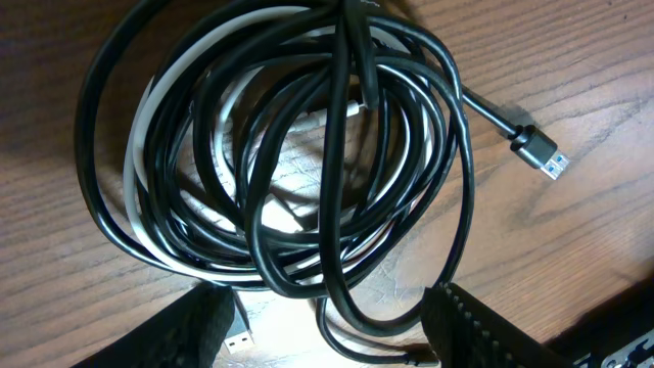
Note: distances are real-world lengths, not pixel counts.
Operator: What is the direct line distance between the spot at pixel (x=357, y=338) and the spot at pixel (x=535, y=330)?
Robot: Somewhere around 17.2 cm.
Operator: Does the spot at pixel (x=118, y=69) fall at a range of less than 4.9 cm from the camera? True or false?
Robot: False
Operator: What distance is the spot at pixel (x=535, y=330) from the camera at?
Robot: I'd estimate 26.7 cm.
